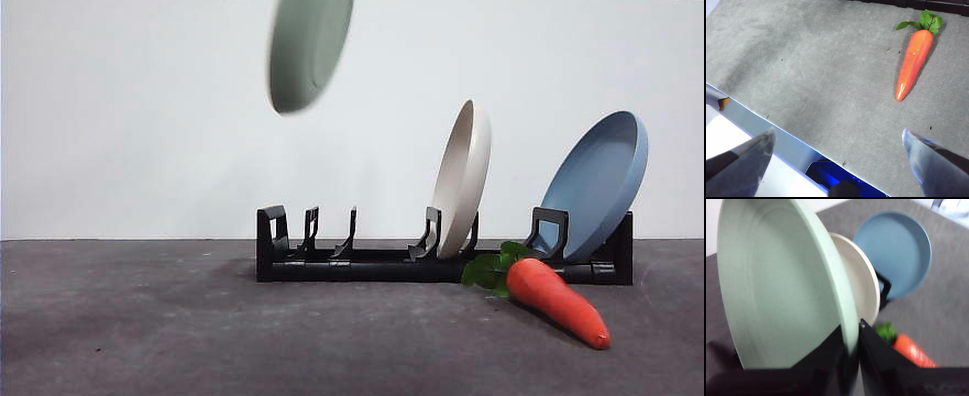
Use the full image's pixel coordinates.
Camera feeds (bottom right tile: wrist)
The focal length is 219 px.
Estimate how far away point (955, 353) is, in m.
0.471
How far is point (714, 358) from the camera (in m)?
0.414
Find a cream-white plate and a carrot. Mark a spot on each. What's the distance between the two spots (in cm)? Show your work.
Cream-white plate: pixel (860, 284), depth: about 37.8 cm
Carrot: pixel (913, 349), depth: about 42.3 cm
Offset in the image plane: about 16.3 cm
Depth offset = 42.3 - 37.8 = 4.5 cm
Total distance = sqrt(offset in the image plane^2 + depth offset^2) = sqrt(16.3^2 + 4.5^2) = 16.9 cm
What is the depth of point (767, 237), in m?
0.197
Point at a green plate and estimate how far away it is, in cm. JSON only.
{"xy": [778, 276], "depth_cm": 20.0}
